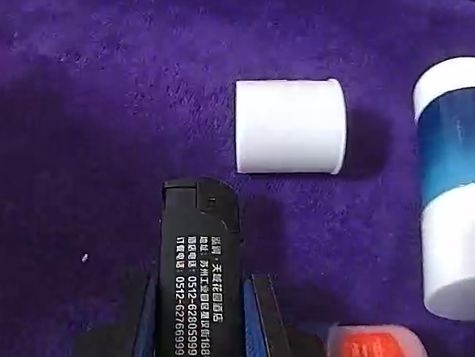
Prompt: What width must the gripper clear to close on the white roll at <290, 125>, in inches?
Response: Around 1.3in, I'd say.

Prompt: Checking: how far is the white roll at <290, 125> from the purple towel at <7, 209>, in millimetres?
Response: ~94mm

